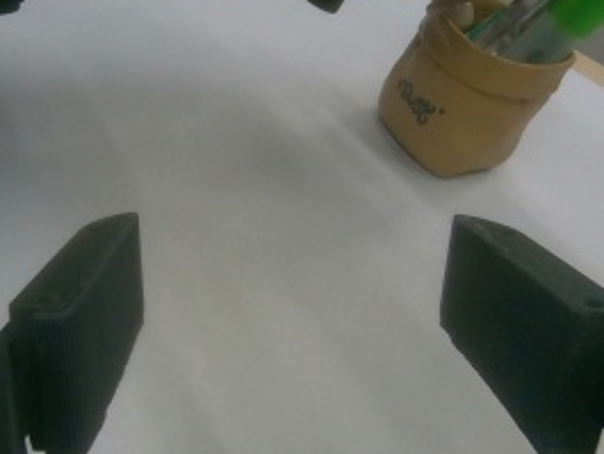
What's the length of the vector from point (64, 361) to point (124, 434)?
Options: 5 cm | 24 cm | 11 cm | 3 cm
11 cm
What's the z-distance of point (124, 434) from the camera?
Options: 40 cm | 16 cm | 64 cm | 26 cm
16 cm
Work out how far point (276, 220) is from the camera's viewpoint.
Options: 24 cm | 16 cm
24 cm
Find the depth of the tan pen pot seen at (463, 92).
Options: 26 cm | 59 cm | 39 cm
26 cm
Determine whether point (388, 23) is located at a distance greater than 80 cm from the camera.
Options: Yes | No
No
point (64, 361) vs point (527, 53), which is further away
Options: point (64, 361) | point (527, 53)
point (527, 53)
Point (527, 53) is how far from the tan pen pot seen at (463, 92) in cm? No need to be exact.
3 cm.
